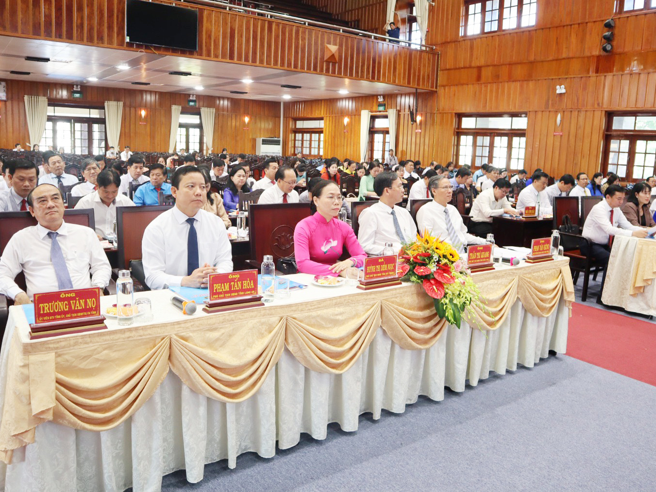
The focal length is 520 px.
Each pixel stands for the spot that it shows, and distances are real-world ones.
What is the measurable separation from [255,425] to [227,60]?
342 inches

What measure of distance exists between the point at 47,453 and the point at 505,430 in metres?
2.15

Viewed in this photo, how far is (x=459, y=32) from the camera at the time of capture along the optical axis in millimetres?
12842

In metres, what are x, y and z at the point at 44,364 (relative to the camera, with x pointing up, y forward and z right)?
(-0.40, 1.75, -0.95)

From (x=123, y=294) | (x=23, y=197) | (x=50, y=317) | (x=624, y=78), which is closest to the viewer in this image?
(x=50, y=317)

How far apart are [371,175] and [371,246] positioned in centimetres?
484

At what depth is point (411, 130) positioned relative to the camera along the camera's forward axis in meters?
14.6

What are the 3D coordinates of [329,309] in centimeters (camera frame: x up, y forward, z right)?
(-30, 244, 1)

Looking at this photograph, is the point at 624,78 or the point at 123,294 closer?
the point at 123,294

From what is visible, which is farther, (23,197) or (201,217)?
(23,197)

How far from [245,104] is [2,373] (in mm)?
18691

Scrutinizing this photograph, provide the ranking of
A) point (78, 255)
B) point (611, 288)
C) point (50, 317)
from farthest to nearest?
1. point (611, 288)
2. point (78, 255)
3. point (50, 317)

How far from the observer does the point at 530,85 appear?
37.5 ft

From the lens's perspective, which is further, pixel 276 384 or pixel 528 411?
pixel 528 411

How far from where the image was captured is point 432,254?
8.98ft

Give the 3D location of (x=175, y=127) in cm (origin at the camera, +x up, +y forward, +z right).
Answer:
(415, 1831, -537)

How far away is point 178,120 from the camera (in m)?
18.3

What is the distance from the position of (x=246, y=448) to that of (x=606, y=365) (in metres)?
2.72

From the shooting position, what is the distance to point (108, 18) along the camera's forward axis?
8469 millimetres

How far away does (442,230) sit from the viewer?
4.27 metres

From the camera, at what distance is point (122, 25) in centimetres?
860

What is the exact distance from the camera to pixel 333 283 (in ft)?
8.62

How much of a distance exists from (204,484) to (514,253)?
2494 millimetres
